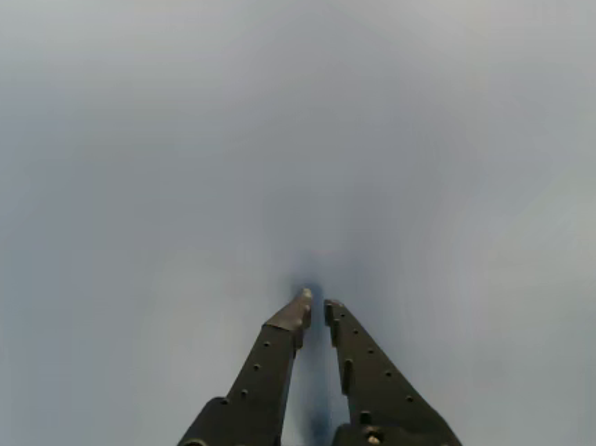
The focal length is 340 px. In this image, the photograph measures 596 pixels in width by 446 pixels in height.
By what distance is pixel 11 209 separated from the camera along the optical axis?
0.575ft

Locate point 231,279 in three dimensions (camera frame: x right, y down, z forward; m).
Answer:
(-0.032, 0.028, 0.164)

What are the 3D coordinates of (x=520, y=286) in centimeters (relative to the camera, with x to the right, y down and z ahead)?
(10.3, 3.0, 15.6)

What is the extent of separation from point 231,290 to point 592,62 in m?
0.207

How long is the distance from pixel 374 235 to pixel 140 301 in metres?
0.118

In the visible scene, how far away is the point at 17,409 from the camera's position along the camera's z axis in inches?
6.50

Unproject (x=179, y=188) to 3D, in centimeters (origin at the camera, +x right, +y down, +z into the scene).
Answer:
(-5.9, -1.7, 17.0)

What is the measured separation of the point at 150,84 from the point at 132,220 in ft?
0.230

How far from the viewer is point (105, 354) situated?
16.5 cm

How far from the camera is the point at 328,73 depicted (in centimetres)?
17.1

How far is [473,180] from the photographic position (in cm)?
16.2

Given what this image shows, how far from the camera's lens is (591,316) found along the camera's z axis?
0.503 feet

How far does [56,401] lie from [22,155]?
0.125 meters

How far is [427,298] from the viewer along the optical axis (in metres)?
0.158

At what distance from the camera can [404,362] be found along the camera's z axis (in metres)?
0.156

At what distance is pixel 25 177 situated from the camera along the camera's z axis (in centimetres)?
17.6

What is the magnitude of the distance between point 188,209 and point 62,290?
0.074 meters

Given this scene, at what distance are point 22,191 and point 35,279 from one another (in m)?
0.046
